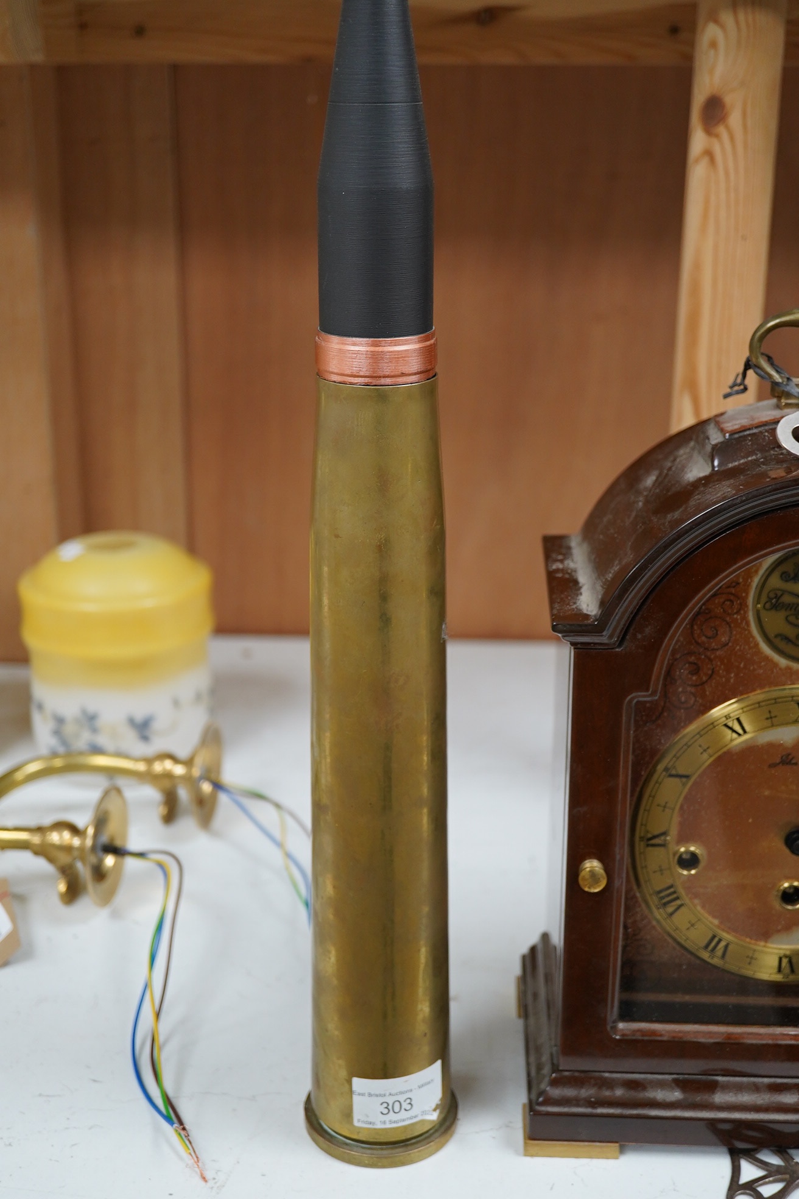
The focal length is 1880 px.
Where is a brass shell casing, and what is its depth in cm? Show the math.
Pixel: (377, 761)
Edges: (377, 390), (377, 1163)
Size in the image = 1163 − 390 = 773 px
True size ≈ 30.5 cm
Distance from the camera = focal length × true size / size in the image = 1880 × 30.5 / 773 = 74.2 cm
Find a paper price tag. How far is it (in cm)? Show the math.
Pixel: (397, 1098)
Edges: (352, 1109), (441, 1089)
Size in the image = √((441 − 352)² + (1109 − 1089)²) = 91 px
True size ≈ 3.7 cm
Distance from the camera = focal length × true size / size in the image = 1880 × 3.7 / 91 = 76.4 cm
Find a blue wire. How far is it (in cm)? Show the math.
Pixel: (140, 1004)
Edges: (150, 858), (152, 1109)
Size in the image = √((152 − 150)² + (1109 − 858)²) = 251 px
True size ≈ 10.8 cm
Distance from the camera = focal length × true size / size in the image = 1880 × 10.8 / 251 = 80.9 cm
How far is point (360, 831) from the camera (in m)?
0.747
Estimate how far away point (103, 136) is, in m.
1.223
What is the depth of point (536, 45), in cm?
103.0
